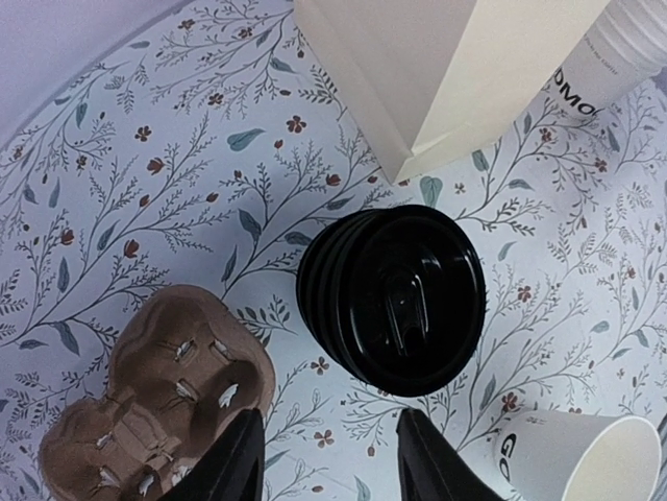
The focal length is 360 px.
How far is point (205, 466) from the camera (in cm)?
6.3
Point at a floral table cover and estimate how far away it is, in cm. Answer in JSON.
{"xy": [193, 161], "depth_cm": 27.8}
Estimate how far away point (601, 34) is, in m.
0.207
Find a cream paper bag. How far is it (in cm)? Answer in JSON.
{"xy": [434, 77], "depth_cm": 15.3}
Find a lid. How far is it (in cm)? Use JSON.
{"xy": [411, 294], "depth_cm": 17.6}
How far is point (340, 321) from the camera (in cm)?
14.4
